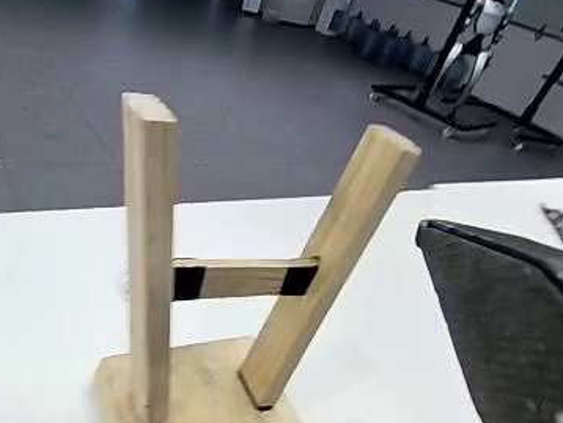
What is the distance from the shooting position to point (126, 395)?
1.044ft

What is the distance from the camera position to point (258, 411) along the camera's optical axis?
351mm

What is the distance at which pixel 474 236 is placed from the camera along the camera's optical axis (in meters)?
0.087

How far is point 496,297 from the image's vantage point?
0.079 metres

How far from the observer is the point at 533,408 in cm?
7.0

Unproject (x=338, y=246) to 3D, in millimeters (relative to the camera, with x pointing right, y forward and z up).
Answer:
(33, 288, -20)

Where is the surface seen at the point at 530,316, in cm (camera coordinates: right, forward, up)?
(3.4, 7.2, -1.4)

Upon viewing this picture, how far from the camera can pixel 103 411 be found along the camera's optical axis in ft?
1.040

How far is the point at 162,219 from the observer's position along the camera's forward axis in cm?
18.3

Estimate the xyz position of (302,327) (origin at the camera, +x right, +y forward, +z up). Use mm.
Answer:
(13, 320, -77)

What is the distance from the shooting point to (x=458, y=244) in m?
0.090

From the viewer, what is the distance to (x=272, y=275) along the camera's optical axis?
0.282 metres
